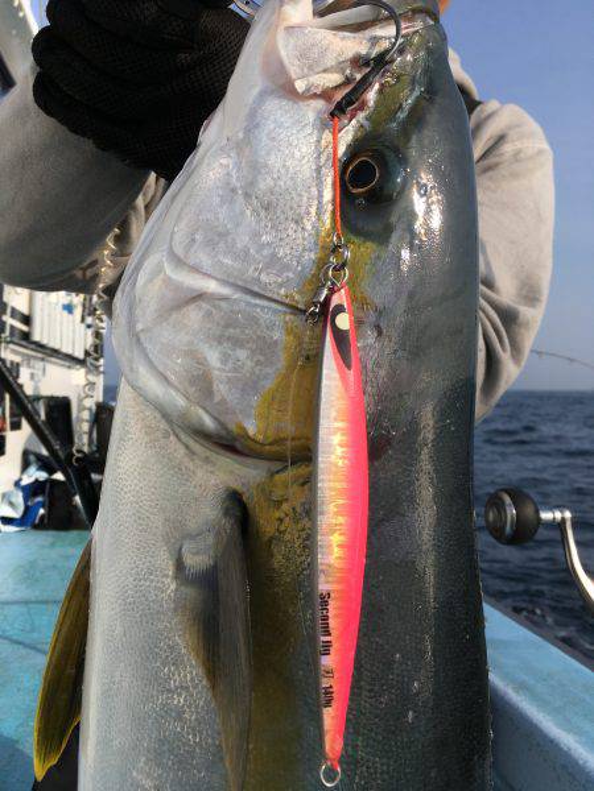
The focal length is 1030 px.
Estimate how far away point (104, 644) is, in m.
0.452
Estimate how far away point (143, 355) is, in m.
0.433
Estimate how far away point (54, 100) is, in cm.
46.5
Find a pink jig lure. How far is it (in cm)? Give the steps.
Pixel: (338, 524)
Opposite edges: (334, 785), (346, 286)
Size in pixels = sqrt((346 - 334)**2 + (785 - 286)**2) = 499 px
True size ~ 17.5 cm
Distance from the camera = focal length * true size / size in pixels = 1030 * 17.5 / 499 = 36.1 cm
